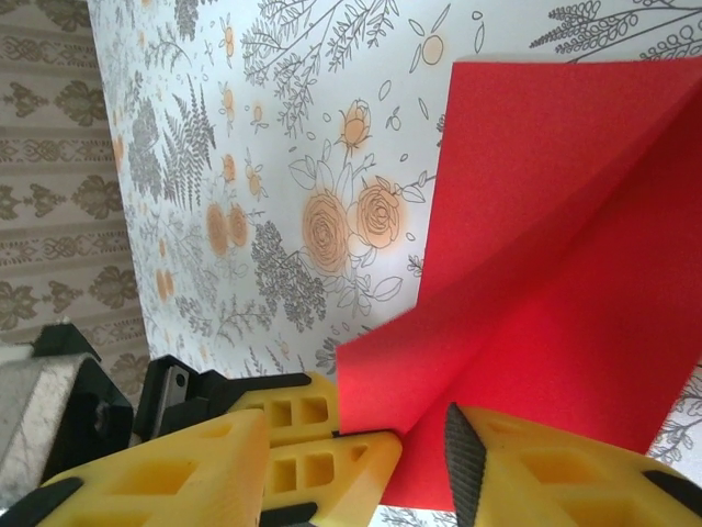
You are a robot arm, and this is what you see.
How far does point (625, 101) lie from the point of view of this shot?
A. 99 mm B. 54 mm
A.

Could you estimate how far point (212, 227) is from the camera?
A. 336 mm B. 192 mm C. 109 mm D. 588 mm
A.

how far the paper near (547, 242) from point (460, 275)
A. 54 mm B. 37 mm
B.

For point (460, 275) and the paper near (547, 242), whose distance to the camera is larger?
A. the paper near (547, 242) B. point (460, 275)
B.

Using depth, how far is point (625, 101) from point (389, 473)?
A. 137 mm B. 97 mm
A.

